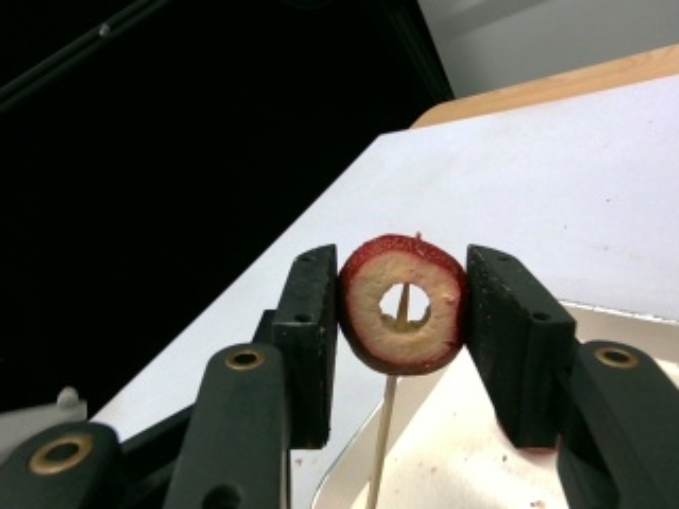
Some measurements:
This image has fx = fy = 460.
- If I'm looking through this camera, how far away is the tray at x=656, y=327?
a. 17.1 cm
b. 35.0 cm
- a
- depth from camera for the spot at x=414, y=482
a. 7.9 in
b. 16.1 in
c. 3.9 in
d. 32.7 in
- a
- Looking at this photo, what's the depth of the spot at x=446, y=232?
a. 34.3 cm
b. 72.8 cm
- a
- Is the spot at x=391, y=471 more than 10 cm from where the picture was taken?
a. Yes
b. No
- a
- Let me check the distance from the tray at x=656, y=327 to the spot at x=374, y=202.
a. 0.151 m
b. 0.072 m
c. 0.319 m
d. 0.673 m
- c
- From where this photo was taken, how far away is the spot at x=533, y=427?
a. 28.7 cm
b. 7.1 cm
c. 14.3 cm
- b
